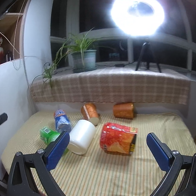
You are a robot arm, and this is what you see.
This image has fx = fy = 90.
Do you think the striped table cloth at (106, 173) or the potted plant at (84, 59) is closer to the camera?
The striped table cloth
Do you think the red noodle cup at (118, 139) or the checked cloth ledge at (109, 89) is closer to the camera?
The red noodle cup
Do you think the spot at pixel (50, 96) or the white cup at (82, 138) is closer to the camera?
The white cup at (82, 138)
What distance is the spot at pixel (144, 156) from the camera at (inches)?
8.1in
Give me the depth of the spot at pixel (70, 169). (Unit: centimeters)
19.5cm
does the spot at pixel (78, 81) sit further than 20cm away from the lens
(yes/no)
Yes
